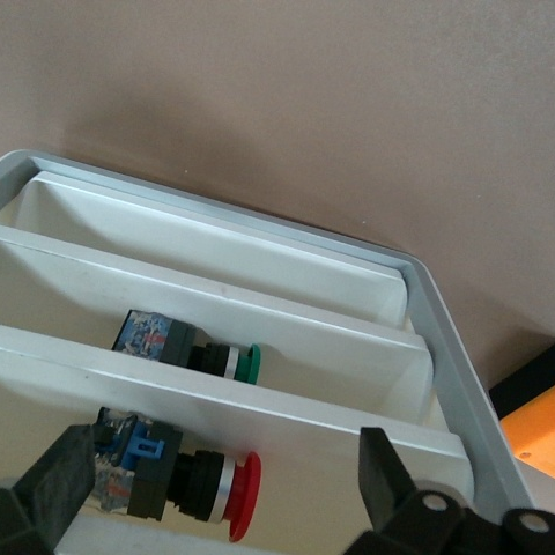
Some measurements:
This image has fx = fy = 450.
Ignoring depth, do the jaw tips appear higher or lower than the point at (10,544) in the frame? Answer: Higher.
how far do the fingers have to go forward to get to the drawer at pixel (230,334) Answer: ~94 mm.
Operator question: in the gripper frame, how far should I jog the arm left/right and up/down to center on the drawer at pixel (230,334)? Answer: Left: 4 mm and up: 24 mm.
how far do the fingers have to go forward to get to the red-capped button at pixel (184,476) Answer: ~31 mm.
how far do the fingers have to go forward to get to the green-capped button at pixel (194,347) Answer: ~86 mm.
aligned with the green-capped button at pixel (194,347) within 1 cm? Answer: No.
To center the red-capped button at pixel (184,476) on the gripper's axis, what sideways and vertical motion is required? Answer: Left: 21 mm and down: 27 mm.
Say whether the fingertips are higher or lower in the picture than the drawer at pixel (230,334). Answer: Lower.
